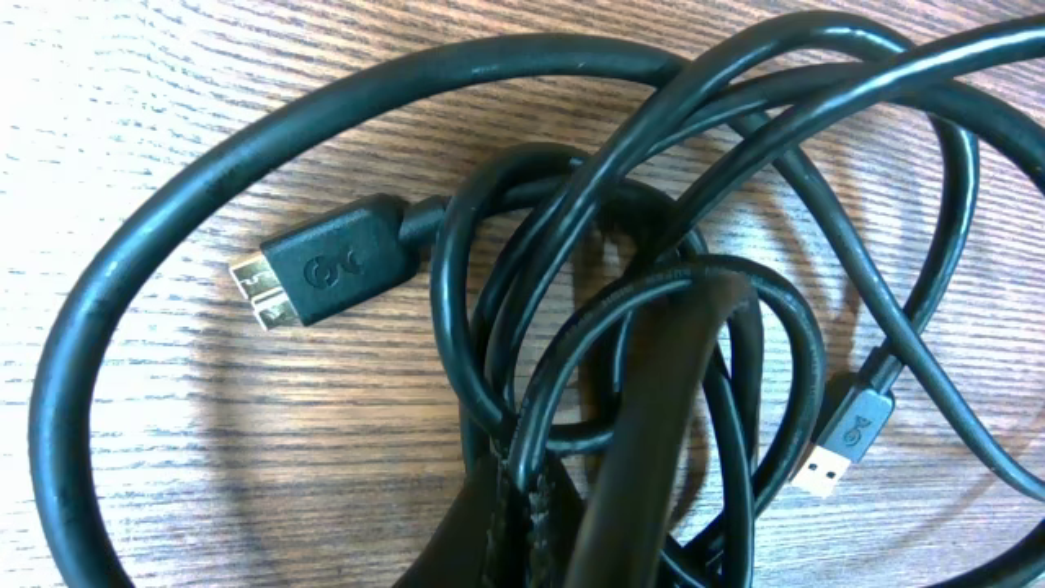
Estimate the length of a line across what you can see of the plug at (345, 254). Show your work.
Real size: about 1.5 cm
Endpoints: (327, 213), (366, 299)
Size in the image = sqrt((366 - 327)^2 + (299 - 213)^2) = 94 px
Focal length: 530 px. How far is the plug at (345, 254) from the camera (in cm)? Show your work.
Distance from the camera = focal length * real size / size in the image = 530 * 1.5 / 94 = 8.5 cm
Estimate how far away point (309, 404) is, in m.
0.093
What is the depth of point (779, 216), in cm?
11.7
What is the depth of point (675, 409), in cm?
5.6
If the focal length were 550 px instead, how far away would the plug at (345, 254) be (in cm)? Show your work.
Distance from the camera = focal length * real size / size in the image = 550 * 1.5 / 94 = 8.8 cm
